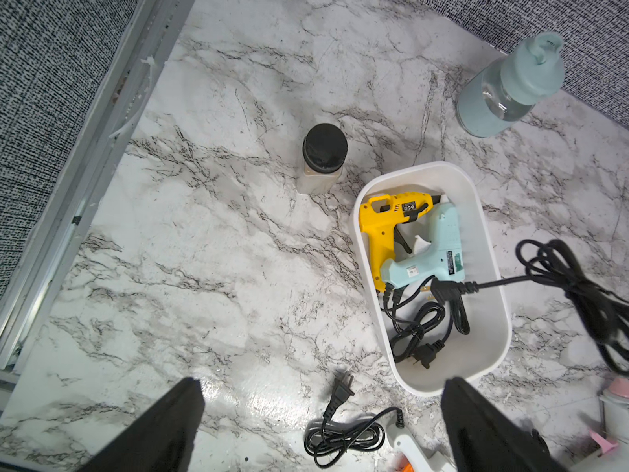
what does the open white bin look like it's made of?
smooth plastic
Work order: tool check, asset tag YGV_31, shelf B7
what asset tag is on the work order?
YGV_31
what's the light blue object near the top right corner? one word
bottle
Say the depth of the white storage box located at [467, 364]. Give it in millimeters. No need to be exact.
333 millimeters
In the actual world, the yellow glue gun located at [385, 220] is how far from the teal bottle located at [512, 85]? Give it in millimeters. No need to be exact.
206 millimeters
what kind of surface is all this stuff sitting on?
It's sitting on a white marble-look surface with grey veins.
